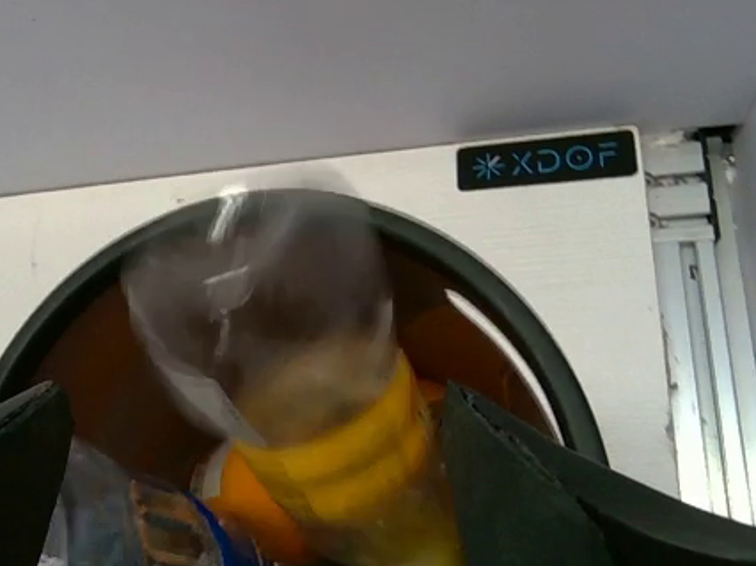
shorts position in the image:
shorts not found
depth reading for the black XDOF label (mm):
452
